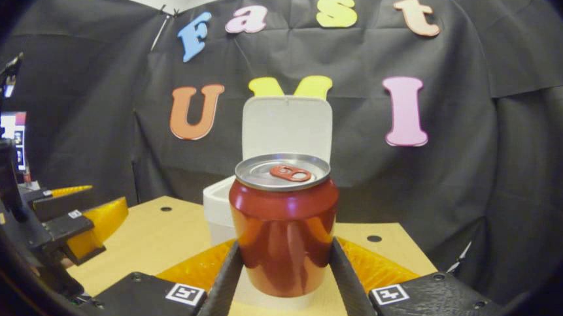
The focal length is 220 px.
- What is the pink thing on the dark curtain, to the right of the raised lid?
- A letter I
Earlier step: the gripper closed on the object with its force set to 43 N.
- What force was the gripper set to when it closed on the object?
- 43 N
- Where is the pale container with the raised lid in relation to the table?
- The pale container is on the wooden table.
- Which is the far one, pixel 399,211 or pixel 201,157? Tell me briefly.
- Pixel 201,157.
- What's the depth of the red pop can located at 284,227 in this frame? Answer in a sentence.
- The depth is 0.094 m.
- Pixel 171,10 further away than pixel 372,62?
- yes
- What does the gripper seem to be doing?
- Holding up a drink can
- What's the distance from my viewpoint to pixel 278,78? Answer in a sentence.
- The camera is 0.838 m from pixel 278,78.
